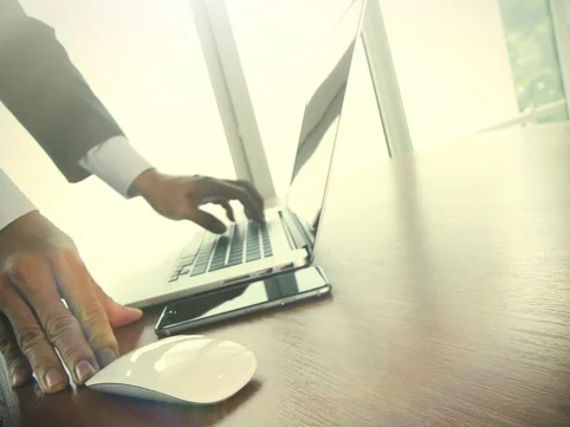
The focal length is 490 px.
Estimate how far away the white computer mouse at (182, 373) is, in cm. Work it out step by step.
Endpoints: (100, 370), (251, 380)
Actual size ~ 12.1 cm
Size in the image = sqrt((251 - 100)**2 + (380 - 370)**2) = 151 px
Depth = focal length * actual size / size in the image = 490 * 12.1 / 151 = 39.3 cm
